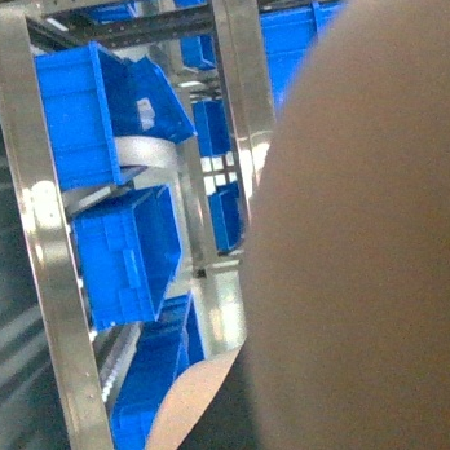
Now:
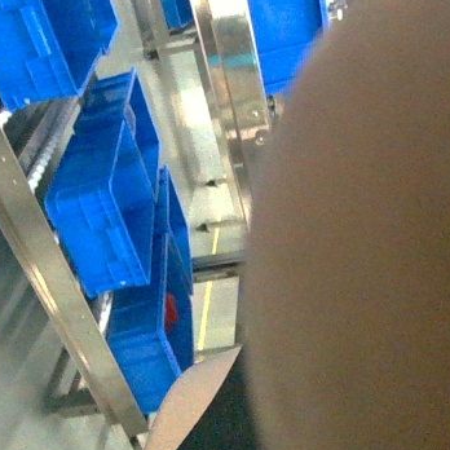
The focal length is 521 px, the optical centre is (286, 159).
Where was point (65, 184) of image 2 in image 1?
[129, 400]
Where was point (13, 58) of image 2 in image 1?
[109, 288]
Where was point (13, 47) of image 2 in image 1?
[111, 279]
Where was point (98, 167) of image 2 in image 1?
[159, 385]
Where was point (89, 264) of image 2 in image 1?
out of view
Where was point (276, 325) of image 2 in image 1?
on the gripper
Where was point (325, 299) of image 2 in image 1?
on the gripper
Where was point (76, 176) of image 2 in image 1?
[139, 393]
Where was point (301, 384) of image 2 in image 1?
on the gripper
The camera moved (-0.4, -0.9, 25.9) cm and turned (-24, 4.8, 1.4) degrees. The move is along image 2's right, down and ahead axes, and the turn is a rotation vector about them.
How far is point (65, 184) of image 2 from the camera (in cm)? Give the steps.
Match in image 1: (129, 400)
Lens distortion: too large to triangulate
Depth by eye ≈ 132.1 cm
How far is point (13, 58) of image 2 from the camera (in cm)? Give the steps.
Match in image 1: (109, 288)
Lens distortion: small
With the camera's turn undone = (109, 288) rotated by (24, -4.8, -1.4) degrees = (62, 72)
Shift in x = 62 − 13 = 49 px
Pixels from centre = 62 − 286 = -224 px
Depth = (focal length × move right − pixels from centre × move ahead) ÷ shift = (521 × (-0.4) − (-224) × 25.9) ÷ 49 = (-208.4 − (-5801.6)) ÷ 49 = 5593.2 ÷ 49 = 114.1 cm
